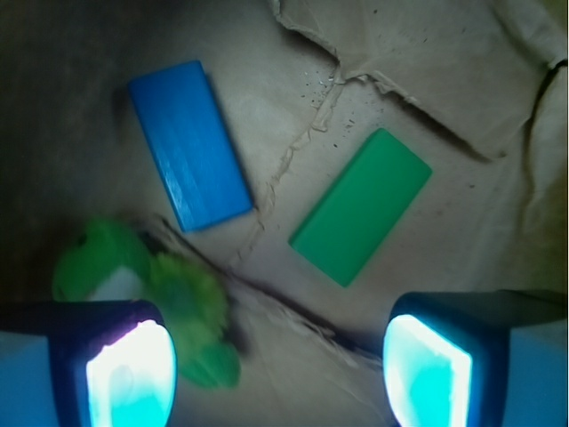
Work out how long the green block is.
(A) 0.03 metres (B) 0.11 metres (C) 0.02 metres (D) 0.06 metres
(D) 0.06 metres
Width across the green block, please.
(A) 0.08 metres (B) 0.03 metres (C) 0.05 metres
(B) 0.03 metres
